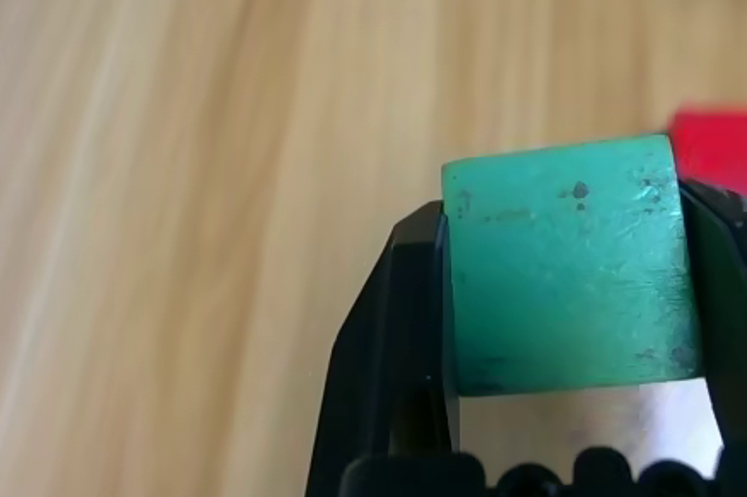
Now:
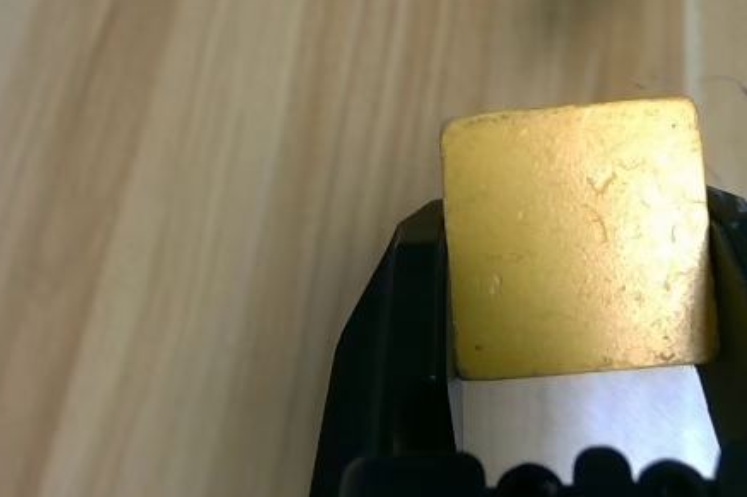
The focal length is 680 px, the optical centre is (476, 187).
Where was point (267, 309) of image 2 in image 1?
hidden
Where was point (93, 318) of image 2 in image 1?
[259, 296]
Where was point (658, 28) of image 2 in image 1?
out of view
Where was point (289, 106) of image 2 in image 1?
[437, 67]
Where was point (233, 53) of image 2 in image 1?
[373, 22]
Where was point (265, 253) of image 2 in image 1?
hidden
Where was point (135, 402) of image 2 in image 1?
[312, 380]
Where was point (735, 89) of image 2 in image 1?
out of view
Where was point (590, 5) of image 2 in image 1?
out of view
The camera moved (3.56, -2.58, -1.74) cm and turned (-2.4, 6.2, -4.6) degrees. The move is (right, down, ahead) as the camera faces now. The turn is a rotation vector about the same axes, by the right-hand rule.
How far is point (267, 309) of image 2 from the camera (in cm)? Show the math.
In image 1: hidden, so can't triangulate
Depth ≈ 24.0 cm
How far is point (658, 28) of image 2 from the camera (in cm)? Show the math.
In image 1: out of view, so can't triangulate
Depth ≈ 27.8 cm
